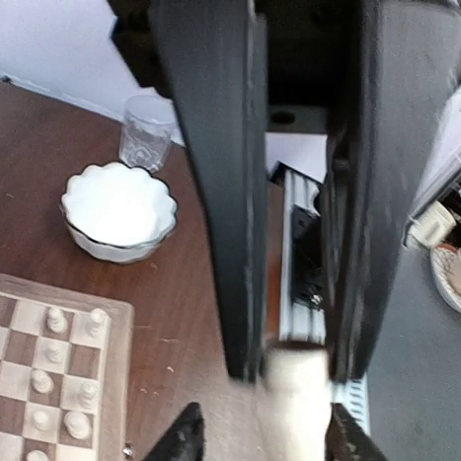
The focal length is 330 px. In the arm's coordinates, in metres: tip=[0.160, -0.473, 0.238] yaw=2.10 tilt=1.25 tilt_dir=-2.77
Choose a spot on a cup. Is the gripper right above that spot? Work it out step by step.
Cup: pixel (149, 123)
Where the gripper would land: (266, 418)
Offset right in the image ~ -0.115 m
Offset up in the image ~ 0.380 m
Image right, in the arm's axes = (cos(yaw), sin(yaw)) = (cos(2.10), sin(2.10)) = (-0.505, 0.863)
Image up, in the arm's axes = (-sin(yaw), cos(yaw)) = (-0.863, -0.505)
Move = offset right * image right + offset up * image up = -0.115 * (-0.505, 0.863) + 0.380 * (-0.863, -0.505) = (-0.270, -0.291) m
New position = tip + move = (0.160, -0.473) + (-0.270, -0.291) = (-0.110, -0.764) m
Distance to move = sqrt((-0.270)**2 + (-0.291)**2) = 0.397 m
Lined up (within 0.02 m)? 0.397 >= 0.02, so no
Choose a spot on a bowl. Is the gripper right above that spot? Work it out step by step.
Bowl: pixel (118, 209)
Where the gripper would land: (266, 418)
Offset right in the image ~ -0.112 m
Offset up in the image ~ 0.282 m
Image right, in the arm's axes = (cos(yaw), sin(yaw)) = (cos(2.10), sin(2.10)) = (-0.505, 0.863)
Image up, in the arm's axes = (-sin(yaw), cos(yaw)) = (-0.863, -0.505)
Move = offset right * image right + offset up * image up = -0.112 * (-0.505, 0.863) + 0.282 * (-0.863, -0.505) = (-0.187, -0.239) m
New position = tip + move = (0.160, -0.473) + (-0.187, -0.239) = (-0.027, -0.712) m
Distance to move = sqrt((-0.187)**2 + (-0.239)**2) = 0.303 m
Lined up (within 0.02 m)? 0.303 >= 0.02, so no
